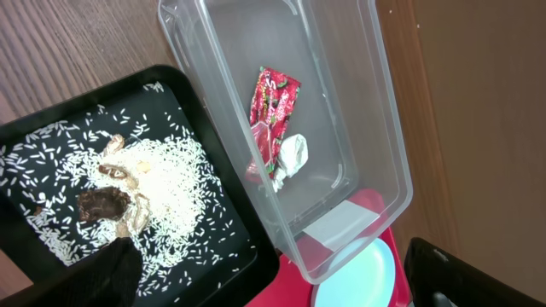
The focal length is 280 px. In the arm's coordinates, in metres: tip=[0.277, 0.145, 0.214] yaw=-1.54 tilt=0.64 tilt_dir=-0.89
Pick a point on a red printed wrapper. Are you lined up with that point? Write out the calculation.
Red printed wrapper: pixel (277, 86)
Where the gripper would land, going straight down: (163, 169)
Error right in the image ≈ 0.130 m
Error up in the image ≈ 0.094 m
Image right, in the arm's axes = (cos(yaw), sin(yaw)) = (cos(-1.54), sin(-1.54)) = (0.031, -1.000)
Image up, in the arm's axes = (-sin(yaw), cos(yaw)) = (1.000, 0.031)
Move = error right × image right + error up × image up = 0.130 × (0.031, -1.000) + 0.094 × (1.000, 0.031) = (0.098, -0.127) m
Goal = tip + move = (0.277, 0.145) + (0.098, -0.127) = (0.375, 0.018) m
Distance to move = √(0.098² + (-0.127)²) = 0.160 m
Lined up (within 0.02 m)? 0.160 ≥ 0.02, so no
